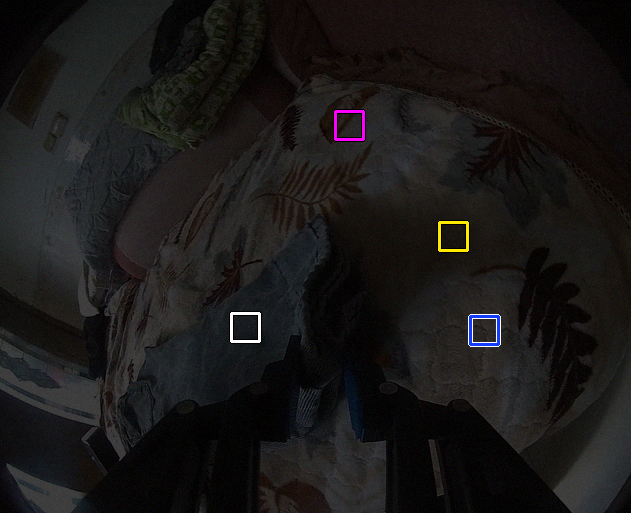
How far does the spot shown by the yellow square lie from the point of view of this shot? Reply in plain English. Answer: Somewhere near 15.9 centimeters.
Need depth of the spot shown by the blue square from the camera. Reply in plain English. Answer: About 12.3 centimeters.
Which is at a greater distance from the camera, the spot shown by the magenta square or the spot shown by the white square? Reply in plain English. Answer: That would be the spot shown by the magenta square.
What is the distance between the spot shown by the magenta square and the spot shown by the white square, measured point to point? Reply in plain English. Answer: I'd say 30.6 centimeters.
